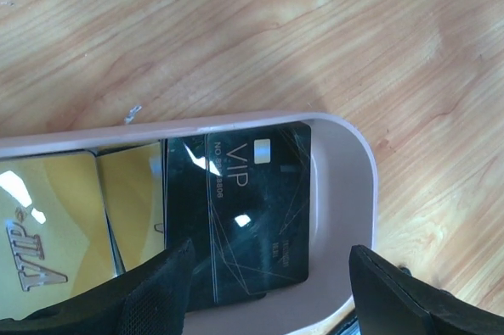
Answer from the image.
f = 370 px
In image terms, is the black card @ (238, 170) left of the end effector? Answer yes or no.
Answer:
yes
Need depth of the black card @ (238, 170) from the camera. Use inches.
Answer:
7 in
